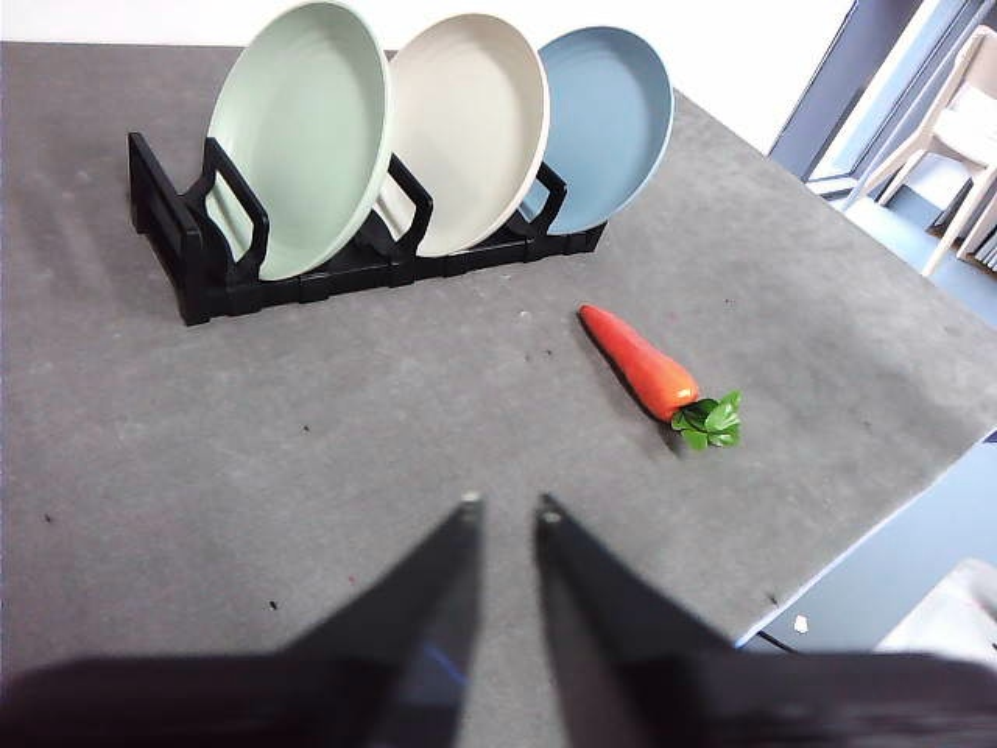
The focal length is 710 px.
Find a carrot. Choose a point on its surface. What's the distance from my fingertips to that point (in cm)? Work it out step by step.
Where the fingertips would meet: at (509, 518), depth ≈ 13.3 cm
Carrot: at (659, 381), depth ≈ 56.0 cm
Forward = object depth - fingertip depth = 56.0 - 13.3 = 42.7 cm
Right of the fingertips ≈ 11.9 cm
Down from the fingertips ≈ -2.2 cm
Straight-line distance = √(forward² + right² + down²) = √(42.7² + 11.9² + (-2.2)²) = 44.4 cm
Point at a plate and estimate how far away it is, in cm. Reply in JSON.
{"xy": [302, 108], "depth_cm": 52.5}
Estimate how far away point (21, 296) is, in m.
0.460
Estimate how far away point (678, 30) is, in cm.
121.3
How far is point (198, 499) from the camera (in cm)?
40.2
